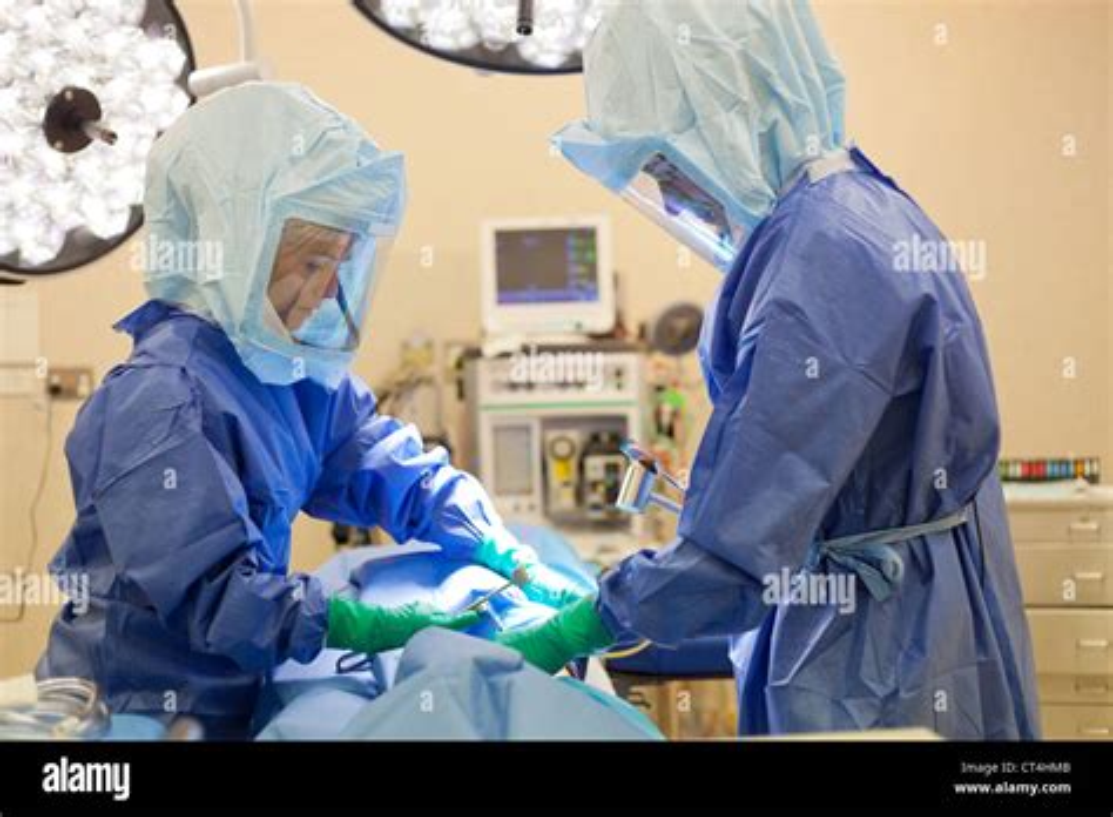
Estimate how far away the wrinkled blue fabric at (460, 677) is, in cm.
104.2
